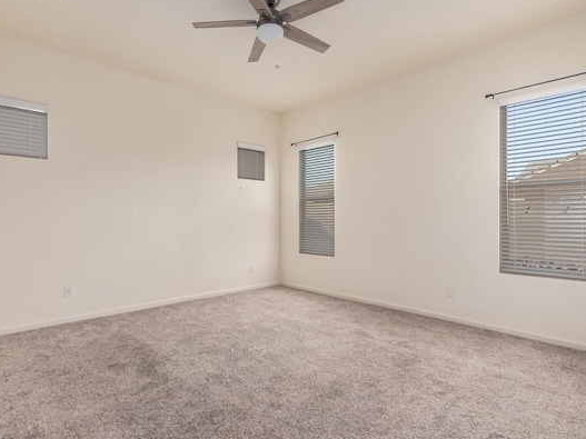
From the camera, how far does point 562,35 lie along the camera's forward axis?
3259 mm

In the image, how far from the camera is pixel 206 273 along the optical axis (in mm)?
4892

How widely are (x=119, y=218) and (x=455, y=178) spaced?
396cm

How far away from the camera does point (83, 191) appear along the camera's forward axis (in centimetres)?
374

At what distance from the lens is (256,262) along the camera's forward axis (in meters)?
5.56

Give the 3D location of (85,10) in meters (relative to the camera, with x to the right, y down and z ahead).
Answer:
(-1.83, -1.83, 2.88)

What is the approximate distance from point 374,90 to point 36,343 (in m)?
4.79

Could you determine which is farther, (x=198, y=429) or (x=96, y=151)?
(x=96, y=151)

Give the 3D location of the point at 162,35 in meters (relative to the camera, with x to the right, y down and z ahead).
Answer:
(-1.29, -1.82, 3.30)

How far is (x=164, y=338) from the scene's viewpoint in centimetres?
320

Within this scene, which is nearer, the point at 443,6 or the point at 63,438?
the point at 63,438

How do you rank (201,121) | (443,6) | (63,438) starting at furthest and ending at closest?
(201,121), (443,6), (63,438)

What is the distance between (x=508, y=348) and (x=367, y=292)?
183cm

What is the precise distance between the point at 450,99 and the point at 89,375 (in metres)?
4.39

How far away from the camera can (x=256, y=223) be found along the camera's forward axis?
18.3 feet

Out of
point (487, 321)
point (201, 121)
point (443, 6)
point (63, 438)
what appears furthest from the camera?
point (201, 121)

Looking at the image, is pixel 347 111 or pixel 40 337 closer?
pixel 40 337

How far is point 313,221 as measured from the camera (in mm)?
5493

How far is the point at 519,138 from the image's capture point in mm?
3490

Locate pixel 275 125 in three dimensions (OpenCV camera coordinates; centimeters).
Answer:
(-32, -164, 588)

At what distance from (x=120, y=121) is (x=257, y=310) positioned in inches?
114

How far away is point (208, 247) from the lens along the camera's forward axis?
16.2 ft

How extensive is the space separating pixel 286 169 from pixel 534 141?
3.45 metres
